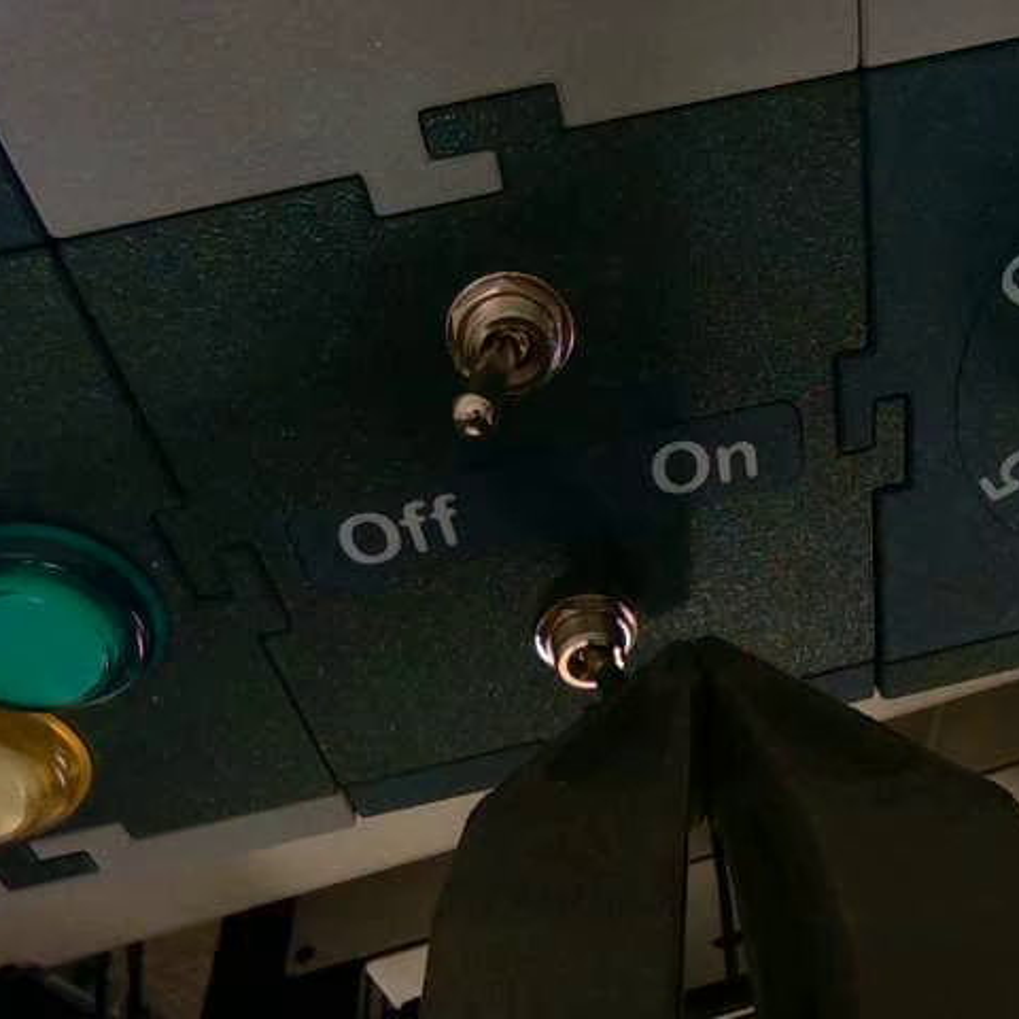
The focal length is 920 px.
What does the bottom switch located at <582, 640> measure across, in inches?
0.7 in
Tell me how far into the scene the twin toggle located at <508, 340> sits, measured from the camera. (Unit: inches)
4.7 in
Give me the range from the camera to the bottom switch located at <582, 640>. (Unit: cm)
14.5 cm
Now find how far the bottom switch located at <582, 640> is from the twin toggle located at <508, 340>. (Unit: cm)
5.1 cm
